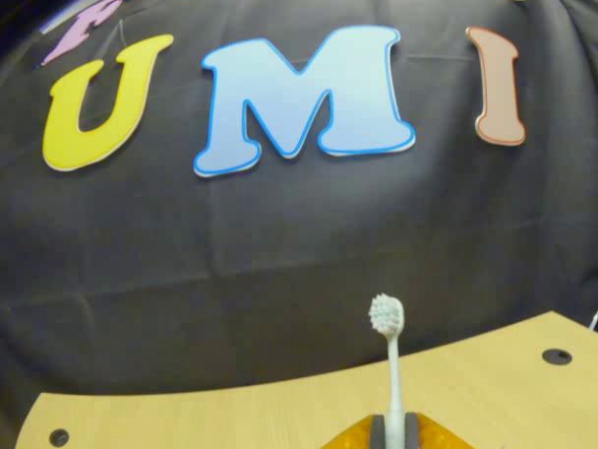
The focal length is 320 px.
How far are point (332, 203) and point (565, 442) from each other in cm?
55.0

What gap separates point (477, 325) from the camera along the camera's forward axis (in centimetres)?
52.4

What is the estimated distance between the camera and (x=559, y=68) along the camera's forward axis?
19.32 inches

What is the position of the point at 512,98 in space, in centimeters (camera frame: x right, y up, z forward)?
(41.3, 32.9, 49.8)

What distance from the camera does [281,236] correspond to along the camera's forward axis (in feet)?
1.740

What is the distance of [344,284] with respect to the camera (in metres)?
0.526

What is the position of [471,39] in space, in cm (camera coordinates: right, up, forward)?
(31.7, 48.4, 49.5)

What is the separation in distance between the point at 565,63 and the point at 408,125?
539 millimetres

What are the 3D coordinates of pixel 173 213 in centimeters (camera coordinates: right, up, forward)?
(-23.2, 3.0, 53.9)

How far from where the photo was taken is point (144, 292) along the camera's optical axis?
52.4 cm

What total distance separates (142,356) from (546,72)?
1.140 meters

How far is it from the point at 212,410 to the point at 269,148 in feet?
1.675

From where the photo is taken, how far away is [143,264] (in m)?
0.529

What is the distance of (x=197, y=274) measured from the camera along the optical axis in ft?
1.735

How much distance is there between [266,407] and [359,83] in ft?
2.121

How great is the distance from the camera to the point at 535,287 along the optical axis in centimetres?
51.9

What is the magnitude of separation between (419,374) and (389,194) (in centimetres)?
35.8

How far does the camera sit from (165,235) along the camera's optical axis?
535 millimetres
